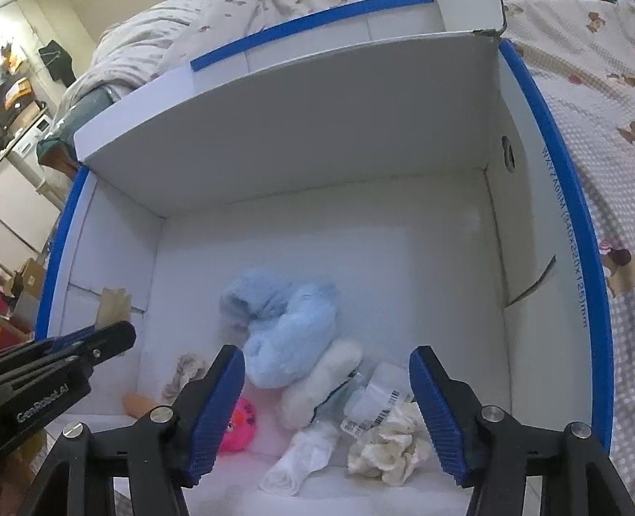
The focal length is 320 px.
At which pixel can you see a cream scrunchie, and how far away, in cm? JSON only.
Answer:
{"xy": [384, 446], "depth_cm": 14.3}

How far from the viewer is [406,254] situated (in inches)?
8.64

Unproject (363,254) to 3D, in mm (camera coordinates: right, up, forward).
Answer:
(34, 2, 231)

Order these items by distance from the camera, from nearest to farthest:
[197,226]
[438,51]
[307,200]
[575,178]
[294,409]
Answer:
[575,178] → [438,51] → [294,409] → [307,200] → [197,226]

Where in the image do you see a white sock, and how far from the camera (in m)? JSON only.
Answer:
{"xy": [301, 456], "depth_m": 0.155}

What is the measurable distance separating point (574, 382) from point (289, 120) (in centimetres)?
20.8

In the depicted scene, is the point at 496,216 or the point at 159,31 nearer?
the point at 496,216

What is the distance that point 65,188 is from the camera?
63.4 cm

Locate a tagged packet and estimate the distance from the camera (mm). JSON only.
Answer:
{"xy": [375, 400], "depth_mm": 180}

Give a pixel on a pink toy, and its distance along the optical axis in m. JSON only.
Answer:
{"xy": [238, 424], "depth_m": 0.191}

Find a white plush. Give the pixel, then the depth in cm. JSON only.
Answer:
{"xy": [321, 378], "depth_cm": 16.6}

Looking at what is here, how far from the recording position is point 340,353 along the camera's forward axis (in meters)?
0.170

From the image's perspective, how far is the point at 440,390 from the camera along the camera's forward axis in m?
0.082

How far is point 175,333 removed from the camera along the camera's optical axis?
0.883 feet

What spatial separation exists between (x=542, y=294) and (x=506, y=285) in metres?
0.064

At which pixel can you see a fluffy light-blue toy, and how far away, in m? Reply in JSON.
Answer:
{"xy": [288, 326], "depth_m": 0.171}

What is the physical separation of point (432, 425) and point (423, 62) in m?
0.170

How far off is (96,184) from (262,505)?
29.0 centimetres

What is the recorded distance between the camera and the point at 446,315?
194 millimetres

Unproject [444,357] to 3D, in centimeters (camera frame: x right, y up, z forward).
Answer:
(8.0, -6.3, 18.5)

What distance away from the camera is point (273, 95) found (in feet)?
0.581

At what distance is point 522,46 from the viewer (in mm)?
361

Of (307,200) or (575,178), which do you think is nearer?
(575,178)
